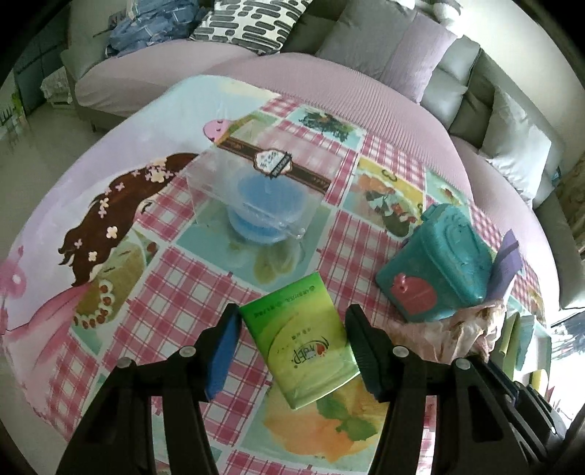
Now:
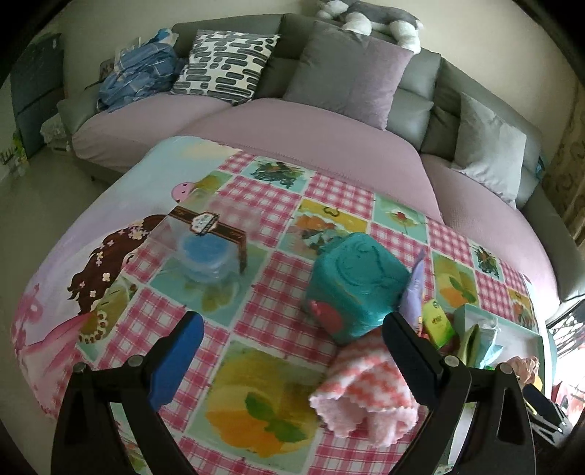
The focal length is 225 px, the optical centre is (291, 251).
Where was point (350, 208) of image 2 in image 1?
[406, 175]
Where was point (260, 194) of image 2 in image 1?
[314, 143]
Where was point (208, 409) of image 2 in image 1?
[268, 414]
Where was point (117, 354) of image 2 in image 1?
[130, 344]
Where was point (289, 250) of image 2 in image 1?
[355, 212]
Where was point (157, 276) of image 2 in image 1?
[188, 231]
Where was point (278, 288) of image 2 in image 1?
[347, 255]
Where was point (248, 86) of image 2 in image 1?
[278, 38]
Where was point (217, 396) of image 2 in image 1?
[280, 397]
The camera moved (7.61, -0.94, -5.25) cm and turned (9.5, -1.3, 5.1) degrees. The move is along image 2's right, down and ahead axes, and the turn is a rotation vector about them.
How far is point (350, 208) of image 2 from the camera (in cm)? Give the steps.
In image 1: (406, 175)
Lens distortion: too large to triangulate
Depth by eye ≈ 37.1 cm
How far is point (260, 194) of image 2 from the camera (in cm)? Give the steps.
In image 1: (314, 143)
Lens distortion: too large to triangulate
Depth by eye ≈ 35.4 cm
